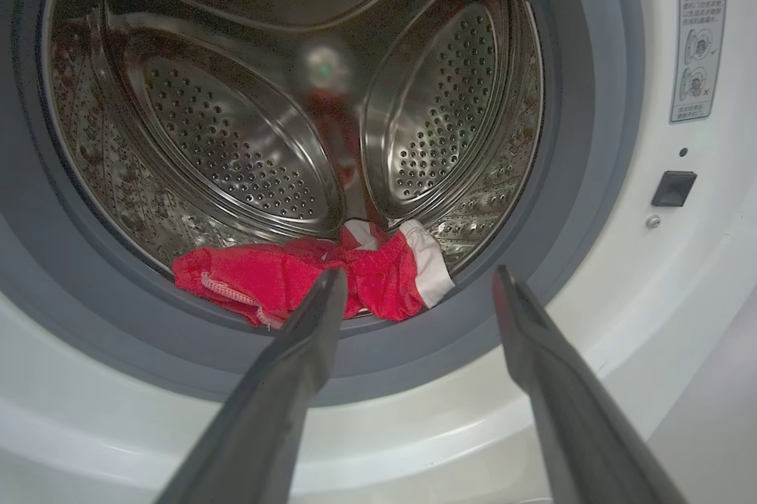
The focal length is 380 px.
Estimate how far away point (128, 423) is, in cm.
23.5
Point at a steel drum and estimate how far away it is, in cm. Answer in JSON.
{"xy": [247, 133], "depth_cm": 49.5}
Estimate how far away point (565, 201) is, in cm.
21.6
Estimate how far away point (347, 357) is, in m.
0.270
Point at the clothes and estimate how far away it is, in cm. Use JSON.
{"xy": [270, 284], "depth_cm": 27.7}
